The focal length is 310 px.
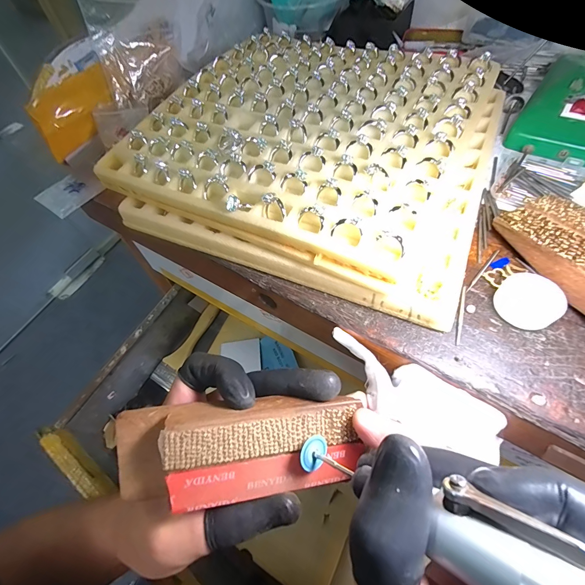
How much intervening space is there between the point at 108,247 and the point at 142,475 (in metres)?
1.566

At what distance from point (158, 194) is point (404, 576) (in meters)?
0.252

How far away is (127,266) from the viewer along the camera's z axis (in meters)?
1.404

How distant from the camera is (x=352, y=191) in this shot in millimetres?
206

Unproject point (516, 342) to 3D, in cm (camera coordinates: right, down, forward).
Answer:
(12.9, 2.9, 18.0)

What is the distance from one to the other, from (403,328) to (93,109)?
0.339m

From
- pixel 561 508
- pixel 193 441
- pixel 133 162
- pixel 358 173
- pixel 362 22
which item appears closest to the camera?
pixel 561 508

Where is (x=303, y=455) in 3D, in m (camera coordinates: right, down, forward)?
(0.005, 0.083, 0.159)

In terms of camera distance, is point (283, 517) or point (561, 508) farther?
point (283, 517)

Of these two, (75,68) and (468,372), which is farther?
(75,68)

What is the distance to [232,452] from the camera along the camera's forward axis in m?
0.158

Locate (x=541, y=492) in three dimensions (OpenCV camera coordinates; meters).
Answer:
(0.075, 0.060, 0.094)

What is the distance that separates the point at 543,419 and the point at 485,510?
0.299ft

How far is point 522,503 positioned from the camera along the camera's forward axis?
0.094 m

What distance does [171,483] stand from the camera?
5.98 inches

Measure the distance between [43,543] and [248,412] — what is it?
23.0cm

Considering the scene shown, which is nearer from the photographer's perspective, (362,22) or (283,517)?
(283,517)

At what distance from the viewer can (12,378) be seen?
1198 millimetres

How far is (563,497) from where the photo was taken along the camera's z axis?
0.301 ft

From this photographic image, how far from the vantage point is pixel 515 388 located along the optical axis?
166 millimetres

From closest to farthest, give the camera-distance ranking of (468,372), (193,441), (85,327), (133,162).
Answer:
(193,441)
(468,372)
(133,162)
(85,327)

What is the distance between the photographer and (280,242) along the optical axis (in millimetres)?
201

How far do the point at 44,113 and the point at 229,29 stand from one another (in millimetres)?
220
